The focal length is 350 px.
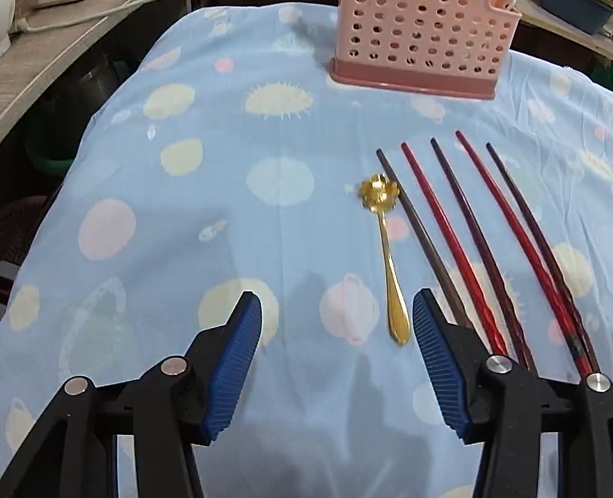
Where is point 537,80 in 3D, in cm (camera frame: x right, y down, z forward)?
(29.8, -21.1, 34.6)

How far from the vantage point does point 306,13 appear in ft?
1.206

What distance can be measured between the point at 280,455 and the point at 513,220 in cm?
22.7

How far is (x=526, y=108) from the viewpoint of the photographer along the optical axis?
12.77 inches

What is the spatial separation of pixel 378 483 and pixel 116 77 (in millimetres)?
685

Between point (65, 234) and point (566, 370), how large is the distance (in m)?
0.358

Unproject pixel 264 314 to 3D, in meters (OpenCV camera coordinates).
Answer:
(-0.024, 0.038, 0.200)

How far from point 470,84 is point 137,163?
335mm

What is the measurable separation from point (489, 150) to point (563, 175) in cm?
8.4

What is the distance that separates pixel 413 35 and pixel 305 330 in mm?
279

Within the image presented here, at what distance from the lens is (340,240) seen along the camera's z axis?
22.8cm

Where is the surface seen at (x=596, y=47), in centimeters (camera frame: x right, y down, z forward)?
(65.2, -43.4, 49.2)

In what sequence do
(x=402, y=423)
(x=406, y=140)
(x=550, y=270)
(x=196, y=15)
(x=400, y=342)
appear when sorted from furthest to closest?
(x=196, y=15) → (x=406, y=140) → (x=550, y=270) → (x=400, y=342) → (x=402, y=423)

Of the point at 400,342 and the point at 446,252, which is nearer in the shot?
the point at 400,342

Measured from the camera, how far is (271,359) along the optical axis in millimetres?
186

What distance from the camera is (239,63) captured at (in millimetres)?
333

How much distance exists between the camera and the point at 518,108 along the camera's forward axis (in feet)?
1.059

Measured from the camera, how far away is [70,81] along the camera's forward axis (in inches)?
17.01

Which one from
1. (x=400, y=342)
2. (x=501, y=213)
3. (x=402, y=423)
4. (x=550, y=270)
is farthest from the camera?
(x=501, y=213)

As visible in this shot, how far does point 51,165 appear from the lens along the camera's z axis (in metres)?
0.472

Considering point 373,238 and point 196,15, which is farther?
point 196,15

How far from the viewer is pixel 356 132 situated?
0.282 metres

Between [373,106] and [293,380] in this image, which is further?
[373,106]
